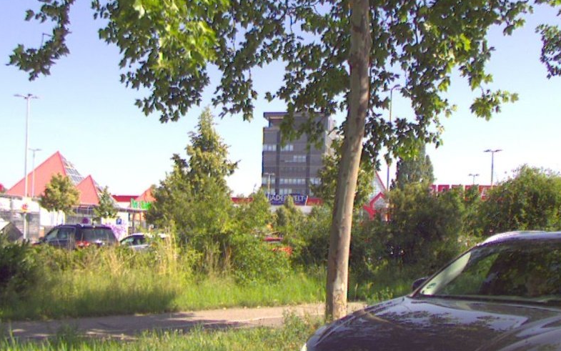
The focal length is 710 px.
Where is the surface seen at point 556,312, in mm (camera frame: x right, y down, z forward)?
(1610, 781, 4269)

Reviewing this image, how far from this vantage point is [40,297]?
1341 cm

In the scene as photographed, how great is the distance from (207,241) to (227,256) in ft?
3.76

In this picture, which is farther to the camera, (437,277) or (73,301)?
(73,301)

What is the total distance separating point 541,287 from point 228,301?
10.4 m

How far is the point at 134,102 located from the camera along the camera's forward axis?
10.2m

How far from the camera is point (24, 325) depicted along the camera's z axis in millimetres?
11352

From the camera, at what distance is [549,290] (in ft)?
19.4

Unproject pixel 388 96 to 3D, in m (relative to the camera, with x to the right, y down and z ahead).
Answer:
(1.67, -1.18, 11.51)

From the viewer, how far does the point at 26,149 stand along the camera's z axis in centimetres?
5874

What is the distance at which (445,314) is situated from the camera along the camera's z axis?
13.6ft

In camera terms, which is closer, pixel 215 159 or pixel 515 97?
pixel 515 97

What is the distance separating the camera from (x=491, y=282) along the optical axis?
6.18 meters

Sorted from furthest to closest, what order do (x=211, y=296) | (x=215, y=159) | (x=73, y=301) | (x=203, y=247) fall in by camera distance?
(x=215, y=159) → (x=203, y=247) → (x=211, y=296) → (x=73, y=301)

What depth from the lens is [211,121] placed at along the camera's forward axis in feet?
89.3

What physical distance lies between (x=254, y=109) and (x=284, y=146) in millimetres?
2128

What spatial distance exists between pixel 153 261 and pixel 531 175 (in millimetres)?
15284

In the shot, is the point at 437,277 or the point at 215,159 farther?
the point at 215,159

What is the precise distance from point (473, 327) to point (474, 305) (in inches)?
22.7

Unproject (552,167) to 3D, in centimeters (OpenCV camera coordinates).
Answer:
(949, -21, 2604)

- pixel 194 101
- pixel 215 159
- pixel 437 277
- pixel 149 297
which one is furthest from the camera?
pixel 215 159

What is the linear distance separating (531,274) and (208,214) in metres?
12.2

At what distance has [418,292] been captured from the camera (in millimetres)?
5604
